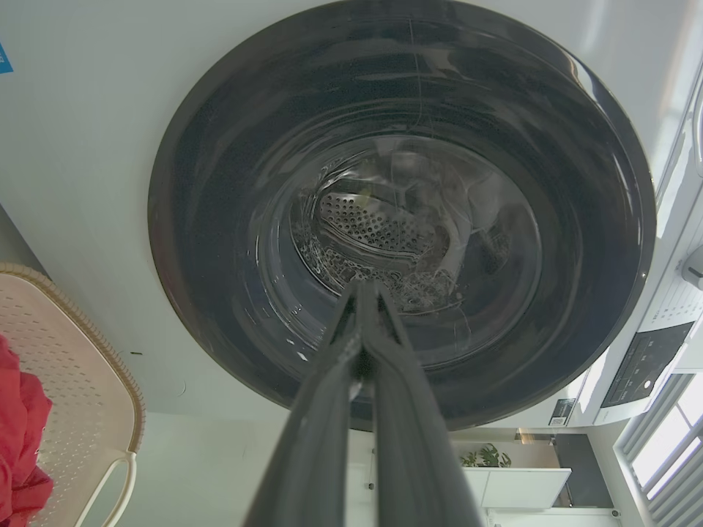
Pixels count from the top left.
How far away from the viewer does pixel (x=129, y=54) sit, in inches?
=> 13.0 in
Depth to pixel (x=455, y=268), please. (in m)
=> 0.433 m
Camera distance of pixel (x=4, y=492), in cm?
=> 33.8 cm
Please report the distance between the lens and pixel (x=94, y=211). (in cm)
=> 42.5 cm
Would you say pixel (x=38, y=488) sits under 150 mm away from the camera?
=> no
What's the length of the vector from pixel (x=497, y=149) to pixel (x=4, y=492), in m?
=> 0.592 m
